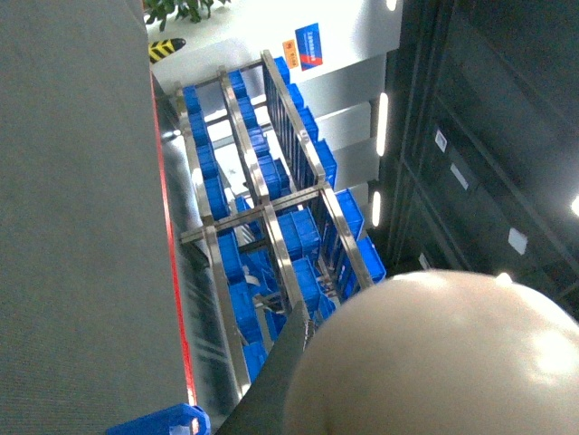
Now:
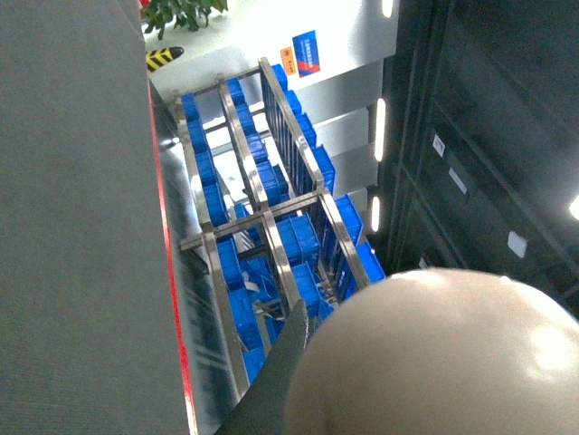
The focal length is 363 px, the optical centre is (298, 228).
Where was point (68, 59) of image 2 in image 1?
[71, 52]
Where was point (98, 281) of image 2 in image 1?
[101, 276]
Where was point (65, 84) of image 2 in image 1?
[69, 78]
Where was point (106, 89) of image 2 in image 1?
[109, 82]
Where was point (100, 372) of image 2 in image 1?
[104, 367]
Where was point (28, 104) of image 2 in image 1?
[32, 99]
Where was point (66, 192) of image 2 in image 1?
[70, 187]
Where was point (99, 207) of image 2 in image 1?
[102, 203]
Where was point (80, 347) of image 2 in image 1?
[84, 343]
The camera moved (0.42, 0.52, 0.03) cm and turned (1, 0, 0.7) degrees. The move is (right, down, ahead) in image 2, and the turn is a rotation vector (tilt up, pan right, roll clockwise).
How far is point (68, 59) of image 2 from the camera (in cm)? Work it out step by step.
Same point in image 1: (71, 52)
Lens distortion: small
Corrected for the turn = (71, 52) rotated by (-1, 0, -0.7) degrees = (71, 63)
Disparity in y = 63 - 59 = 4 px, too small to triangulate
Estimated depth ≈ 58.0 cm
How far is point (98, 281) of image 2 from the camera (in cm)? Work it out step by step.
Same point in image 1: (101, 276)
Lens distortion: small
Corrected for the turn = (101, 276) rotated by (-1, 0, -0.7) degrees = (101, 285)
Disparity in y = 285 - 281 = 4 px, too small to triangulate
Estimated depth ≈ 44.7 cm
